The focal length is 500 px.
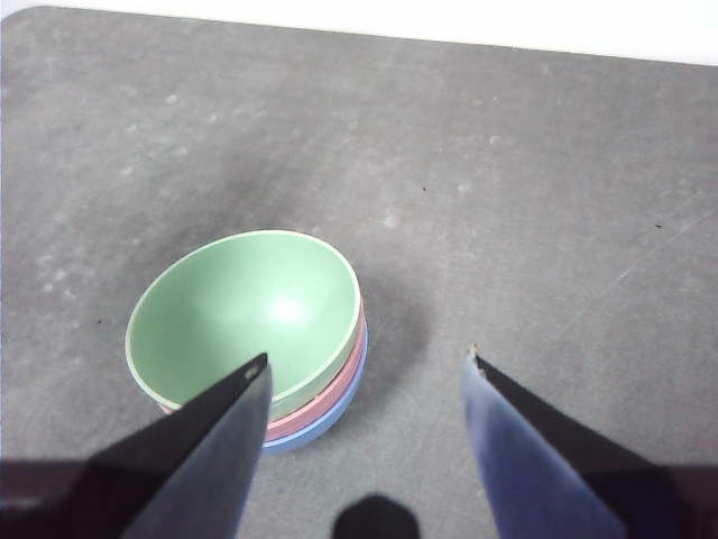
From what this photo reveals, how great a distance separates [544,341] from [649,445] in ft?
0.333

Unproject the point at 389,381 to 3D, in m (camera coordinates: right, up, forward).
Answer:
(0.018, -0.091, 0.408)

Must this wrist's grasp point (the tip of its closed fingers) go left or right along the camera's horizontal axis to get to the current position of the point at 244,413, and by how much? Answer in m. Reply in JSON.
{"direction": "left", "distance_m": 0.025}

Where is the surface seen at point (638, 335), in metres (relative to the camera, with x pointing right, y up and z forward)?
(0.220, -0.055, 0.413)

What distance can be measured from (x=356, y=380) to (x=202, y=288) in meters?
0.135

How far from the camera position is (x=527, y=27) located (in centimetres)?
67.1

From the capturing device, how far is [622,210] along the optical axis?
495 mm

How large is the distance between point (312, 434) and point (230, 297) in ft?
0.424

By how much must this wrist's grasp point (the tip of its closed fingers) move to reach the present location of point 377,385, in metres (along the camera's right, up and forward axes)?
(0.008, -0.069, 0.272)

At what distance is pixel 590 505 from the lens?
7.3 cm

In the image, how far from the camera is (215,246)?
1.216 feet

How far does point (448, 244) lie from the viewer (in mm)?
488

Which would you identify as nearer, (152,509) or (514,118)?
(152,509)

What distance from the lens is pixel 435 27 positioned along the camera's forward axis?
2.323 feet

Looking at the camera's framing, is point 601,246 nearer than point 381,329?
No

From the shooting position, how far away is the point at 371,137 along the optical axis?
1.950 feet

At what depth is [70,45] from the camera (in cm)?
78.0

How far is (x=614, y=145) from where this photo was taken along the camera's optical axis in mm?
553

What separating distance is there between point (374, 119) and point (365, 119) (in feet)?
0.036

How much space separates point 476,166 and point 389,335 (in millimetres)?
228

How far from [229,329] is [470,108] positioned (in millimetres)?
398

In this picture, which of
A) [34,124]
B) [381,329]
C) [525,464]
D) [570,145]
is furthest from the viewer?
[34,124]

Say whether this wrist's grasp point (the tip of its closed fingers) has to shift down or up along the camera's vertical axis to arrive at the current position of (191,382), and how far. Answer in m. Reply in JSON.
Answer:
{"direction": "down", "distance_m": 0.056}

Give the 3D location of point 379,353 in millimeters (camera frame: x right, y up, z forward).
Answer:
(10, -71, 423)

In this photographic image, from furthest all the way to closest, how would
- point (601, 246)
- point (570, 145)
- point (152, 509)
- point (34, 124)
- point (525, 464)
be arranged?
point (34, 124) > point (570, 145) > point (601, 246) > point (525, 464) > point (152, 509)

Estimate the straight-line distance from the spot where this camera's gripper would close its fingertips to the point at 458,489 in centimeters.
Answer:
26.5

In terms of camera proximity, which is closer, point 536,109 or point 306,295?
point 306,295
